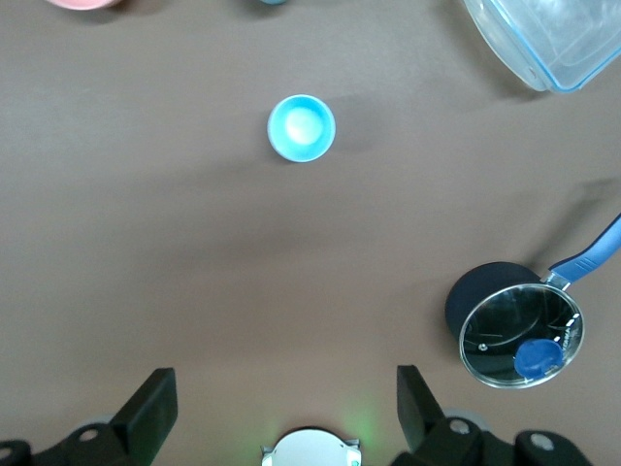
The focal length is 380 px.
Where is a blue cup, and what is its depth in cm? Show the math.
Position in the image: (301, 123)
Edges: (268, 128), (335, 128)
Span in pixels = 335 - 268 = 67 px
True span ≈ 8.5 cm
Distance = focal length × true span / span in pixels = 380 × 8.5 / 67 = 48.2 cm
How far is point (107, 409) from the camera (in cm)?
68.9
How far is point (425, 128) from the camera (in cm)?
51.2
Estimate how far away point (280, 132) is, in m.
0.490
